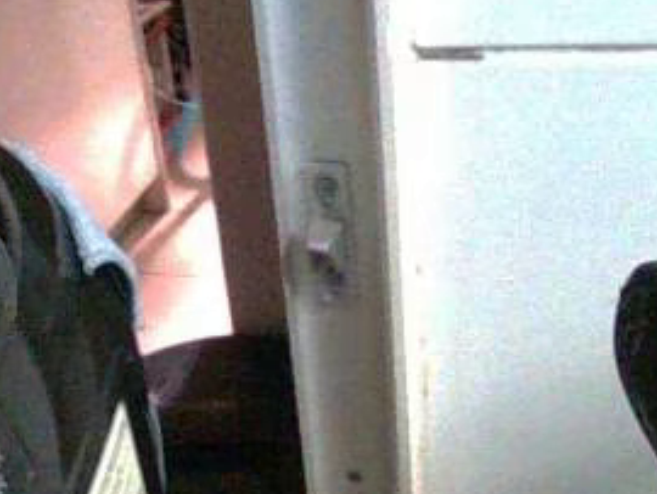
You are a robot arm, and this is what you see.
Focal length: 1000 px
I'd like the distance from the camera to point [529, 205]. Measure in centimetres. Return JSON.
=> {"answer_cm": 34.0}
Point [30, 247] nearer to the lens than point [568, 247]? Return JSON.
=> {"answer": true}
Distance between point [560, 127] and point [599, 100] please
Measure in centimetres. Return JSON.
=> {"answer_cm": 1.5}
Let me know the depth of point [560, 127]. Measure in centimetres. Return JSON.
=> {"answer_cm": 32.3}
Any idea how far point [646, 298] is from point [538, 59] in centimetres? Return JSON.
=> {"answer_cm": 22.6}
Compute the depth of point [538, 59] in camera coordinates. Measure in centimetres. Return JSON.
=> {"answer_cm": 31.4}
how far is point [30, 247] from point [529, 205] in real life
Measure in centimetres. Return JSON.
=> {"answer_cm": 16.9}
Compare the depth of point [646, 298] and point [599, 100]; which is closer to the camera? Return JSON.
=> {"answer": "point [646, 298]"}
